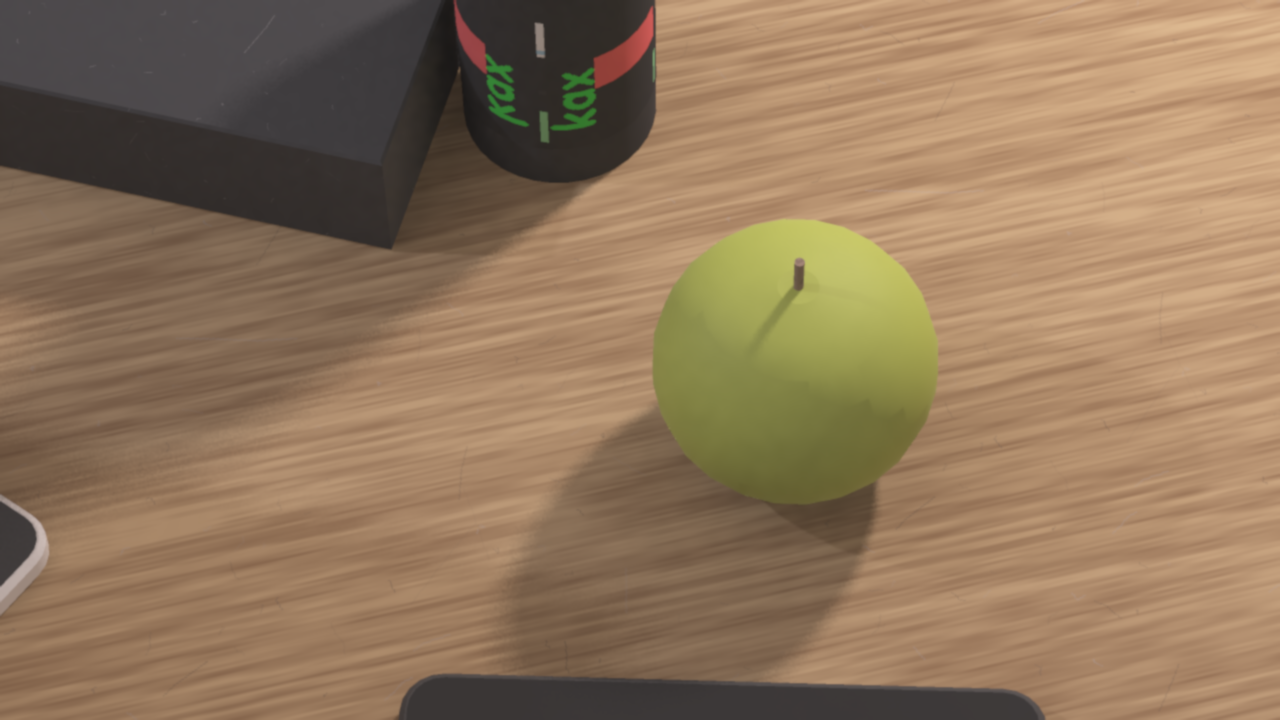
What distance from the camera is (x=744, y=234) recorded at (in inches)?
35.80

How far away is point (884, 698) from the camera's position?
2.928 feet

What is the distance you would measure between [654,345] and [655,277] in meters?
0.06

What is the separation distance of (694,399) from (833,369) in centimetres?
3.5

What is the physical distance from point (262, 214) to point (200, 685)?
5.44 inches

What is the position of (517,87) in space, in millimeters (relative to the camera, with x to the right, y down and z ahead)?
(-31, -70, 957)

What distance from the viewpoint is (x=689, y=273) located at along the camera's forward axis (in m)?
0.91

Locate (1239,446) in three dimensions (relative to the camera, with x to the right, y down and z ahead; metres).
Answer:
(0.151, 0.022, 0.941)

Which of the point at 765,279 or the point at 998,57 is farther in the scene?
the point at 998,57

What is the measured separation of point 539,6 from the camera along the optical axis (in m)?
0.93

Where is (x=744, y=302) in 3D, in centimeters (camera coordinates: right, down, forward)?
(2.5, -1.4, 89.0)

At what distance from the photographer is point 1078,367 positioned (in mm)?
955

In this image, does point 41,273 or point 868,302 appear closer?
point 868,302

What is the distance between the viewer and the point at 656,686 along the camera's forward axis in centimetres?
89.5

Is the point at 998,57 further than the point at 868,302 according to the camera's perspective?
Yes

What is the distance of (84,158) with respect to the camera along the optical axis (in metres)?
0.98

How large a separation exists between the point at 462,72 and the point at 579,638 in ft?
0.53

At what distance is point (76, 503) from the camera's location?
93.5cm

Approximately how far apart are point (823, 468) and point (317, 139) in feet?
0.53

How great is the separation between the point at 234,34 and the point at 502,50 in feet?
0.24

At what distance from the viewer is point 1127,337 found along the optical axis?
0.96 metres
